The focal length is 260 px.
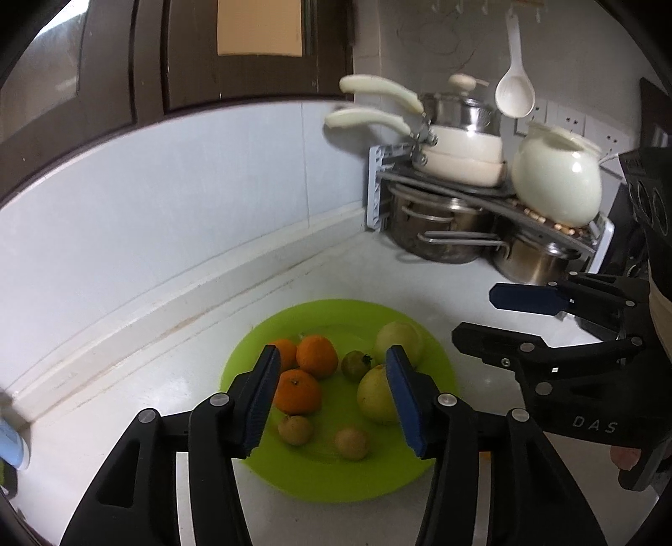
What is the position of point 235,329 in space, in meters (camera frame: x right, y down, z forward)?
(-0.121, 0.056, 0.300)

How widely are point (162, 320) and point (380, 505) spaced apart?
1.029ft

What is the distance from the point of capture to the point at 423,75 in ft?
1.164

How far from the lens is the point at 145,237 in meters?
0.235

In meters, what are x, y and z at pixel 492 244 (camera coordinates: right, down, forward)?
(0.244, -0.063, 0.341)

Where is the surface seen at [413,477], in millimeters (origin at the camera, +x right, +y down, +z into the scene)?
(59, 143, 145)

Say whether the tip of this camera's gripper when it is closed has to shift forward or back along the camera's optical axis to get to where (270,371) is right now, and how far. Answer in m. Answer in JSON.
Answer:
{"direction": "back", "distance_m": 0.030}

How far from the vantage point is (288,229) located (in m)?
0.387

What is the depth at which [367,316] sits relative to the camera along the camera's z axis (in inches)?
11.50

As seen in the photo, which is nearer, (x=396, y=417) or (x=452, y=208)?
(x=396, y=417)

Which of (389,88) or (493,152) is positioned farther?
(493,152)

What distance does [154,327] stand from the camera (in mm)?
270

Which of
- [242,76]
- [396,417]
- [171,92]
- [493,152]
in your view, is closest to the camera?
[396,417]

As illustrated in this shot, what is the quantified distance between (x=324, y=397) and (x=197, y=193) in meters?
0.265

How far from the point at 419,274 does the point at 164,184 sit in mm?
372

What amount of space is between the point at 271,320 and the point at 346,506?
20.6 cm

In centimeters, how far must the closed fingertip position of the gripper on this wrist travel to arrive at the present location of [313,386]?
9.0

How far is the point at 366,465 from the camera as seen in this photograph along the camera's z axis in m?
0.163

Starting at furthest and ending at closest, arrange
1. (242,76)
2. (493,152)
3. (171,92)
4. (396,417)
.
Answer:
(493,152)
(242,76)
(171,92)
(396,417)

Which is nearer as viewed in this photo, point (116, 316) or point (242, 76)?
point (116, 316)

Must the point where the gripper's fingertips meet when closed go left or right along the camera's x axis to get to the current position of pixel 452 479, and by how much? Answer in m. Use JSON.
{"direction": "right", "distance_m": 0.029}

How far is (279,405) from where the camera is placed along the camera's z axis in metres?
0.193

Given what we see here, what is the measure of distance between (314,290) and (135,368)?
0.269m

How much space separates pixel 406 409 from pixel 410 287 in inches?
11.49

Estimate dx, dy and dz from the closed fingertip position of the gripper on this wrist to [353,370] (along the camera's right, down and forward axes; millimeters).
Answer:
(18, 43, 96)

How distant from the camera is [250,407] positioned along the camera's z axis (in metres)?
0.077

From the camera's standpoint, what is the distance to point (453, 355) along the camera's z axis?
0.846 feet
